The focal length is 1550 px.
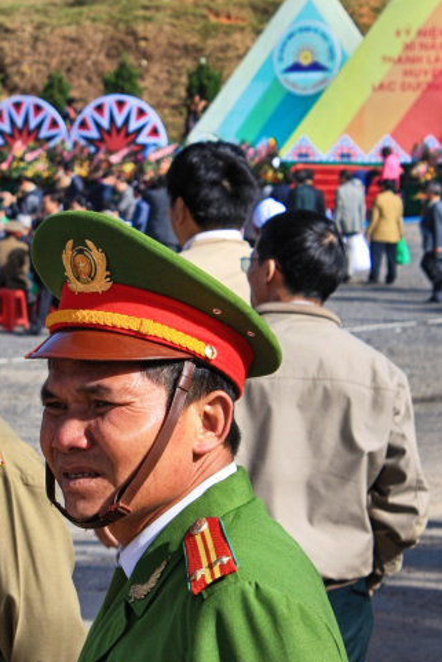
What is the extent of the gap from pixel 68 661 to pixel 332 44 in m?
29.8

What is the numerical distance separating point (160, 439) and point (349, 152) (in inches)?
1130

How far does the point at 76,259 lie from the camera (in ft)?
6.37

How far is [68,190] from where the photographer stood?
20.2 meters

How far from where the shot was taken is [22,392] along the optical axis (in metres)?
13.0

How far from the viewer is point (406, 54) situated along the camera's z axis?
30489mm

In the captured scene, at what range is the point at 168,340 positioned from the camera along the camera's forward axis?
188cm

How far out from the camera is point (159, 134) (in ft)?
95.6

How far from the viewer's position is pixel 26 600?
2471 millimetres

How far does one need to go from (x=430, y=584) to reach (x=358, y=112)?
2372 centimetres

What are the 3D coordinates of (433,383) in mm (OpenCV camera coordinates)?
(1866, 461, 13772)

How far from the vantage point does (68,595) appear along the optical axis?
256cm

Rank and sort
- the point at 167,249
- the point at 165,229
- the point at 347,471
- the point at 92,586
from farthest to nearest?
the point at 165,229
the point at 92,586
the point at 347,471
the point at 167,249

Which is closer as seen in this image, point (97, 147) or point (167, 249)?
point (167, 249)

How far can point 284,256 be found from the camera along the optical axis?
3.88 m

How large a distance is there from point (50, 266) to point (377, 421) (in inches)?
74.5

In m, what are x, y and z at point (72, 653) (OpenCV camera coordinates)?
(-0.25, 0.53, 2.56)

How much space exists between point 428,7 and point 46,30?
29.0m

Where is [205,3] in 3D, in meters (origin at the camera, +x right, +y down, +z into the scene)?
(-0.56, -12.15, 57.66)

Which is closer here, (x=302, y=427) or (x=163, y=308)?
(x=163, y=308)

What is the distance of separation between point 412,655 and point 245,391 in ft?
8.80

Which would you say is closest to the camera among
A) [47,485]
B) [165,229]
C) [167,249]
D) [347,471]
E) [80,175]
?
[167,249]

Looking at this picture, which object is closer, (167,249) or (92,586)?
(167,249)
